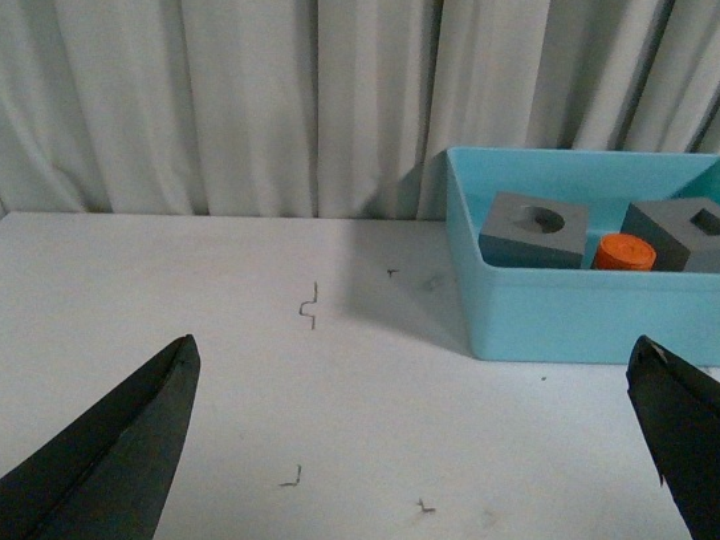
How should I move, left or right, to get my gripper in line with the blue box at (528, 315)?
right
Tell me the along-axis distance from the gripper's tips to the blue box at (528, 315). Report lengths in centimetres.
25.4
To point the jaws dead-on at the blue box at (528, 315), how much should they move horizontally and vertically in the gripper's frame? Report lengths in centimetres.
right 13.0, down 19.9
